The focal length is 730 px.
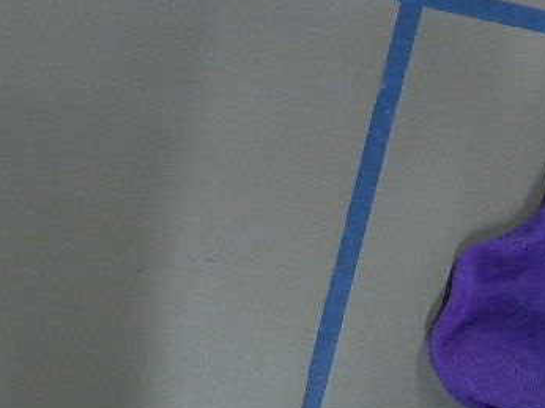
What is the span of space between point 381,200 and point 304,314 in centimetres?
6.3

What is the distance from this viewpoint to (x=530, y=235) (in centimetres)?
33.0

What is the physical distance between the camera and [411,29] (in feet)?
1.10

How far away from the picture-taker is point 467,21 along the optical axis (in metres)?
0.34

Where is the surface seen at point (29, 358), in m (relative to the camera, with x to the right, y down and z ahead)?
(-0.115, 0.073, 0.334)

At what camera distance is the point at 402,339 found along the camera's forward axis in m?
0.35

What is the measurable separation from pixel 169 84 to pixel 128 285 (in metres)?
0.10

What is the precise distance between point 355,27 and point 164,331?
164mm

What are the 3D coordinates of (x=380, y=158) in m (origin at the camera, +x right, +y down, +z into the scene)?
(0.049, -0.021, 0.340)

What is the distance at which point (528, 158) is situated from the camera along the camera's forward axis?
34.5 centimetres

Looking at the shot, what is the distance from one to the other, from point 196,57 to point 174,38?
0.043ft

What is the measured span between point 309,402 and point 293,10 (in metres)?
0.18

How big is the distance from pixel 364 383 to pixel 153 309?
0.10 meters

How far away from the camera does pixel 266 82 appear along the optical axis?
0.33m

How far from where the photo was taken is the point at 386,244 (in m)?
0.34

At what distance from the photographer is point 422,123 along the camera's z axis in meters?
0.34

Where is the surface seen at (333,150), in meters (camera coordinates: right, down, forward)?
(0.027, -0.024, 0.338)

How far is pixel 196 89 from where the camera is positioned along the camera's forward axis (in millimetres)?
332
